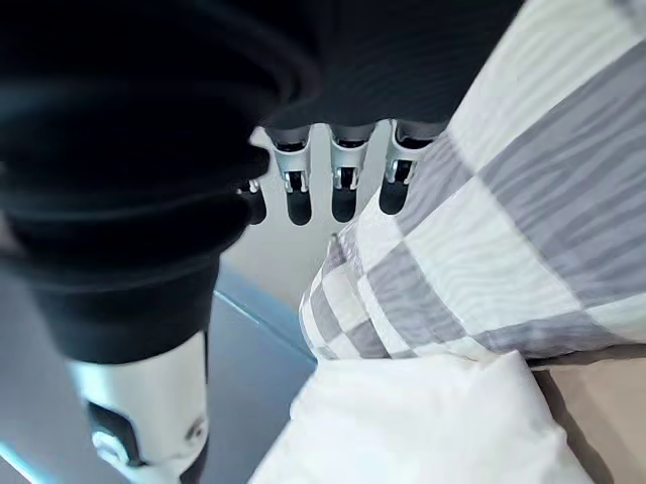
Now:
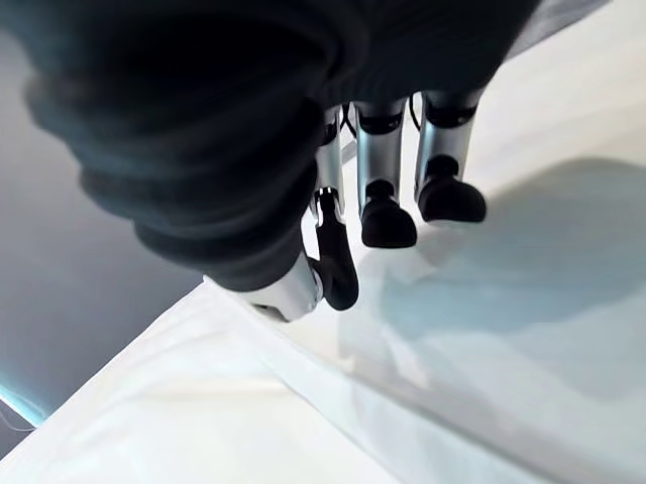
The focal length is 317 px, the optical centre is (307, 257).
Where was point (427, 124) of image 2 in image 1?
moved
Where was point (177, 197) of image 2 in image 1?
on the gripper
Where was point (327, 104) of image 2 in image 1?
on the gripper
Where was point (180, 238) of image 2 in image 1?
on the gripper
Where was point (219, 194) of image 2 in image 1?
on the gripper
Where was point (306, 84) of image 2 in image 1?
on the gripper
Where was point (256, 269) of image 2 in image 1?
on the gripper
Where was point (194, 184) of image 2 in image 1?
on the gripper
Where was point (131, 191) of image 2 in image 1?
on the gripper
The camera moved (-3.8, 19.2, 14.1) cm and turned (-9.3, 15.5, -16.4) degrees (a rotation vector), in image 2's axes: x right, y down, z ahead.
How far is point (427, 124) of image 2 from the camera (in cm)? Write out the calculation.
Same point in image 1: it moved, so can't triangulate
Depth by eye: about 14.6 cm
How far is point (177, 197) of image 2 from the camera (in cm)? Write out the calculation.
Same point in image 1: it moves with the camera, so can't triangulate
Depth by eye: about 6.4 cm
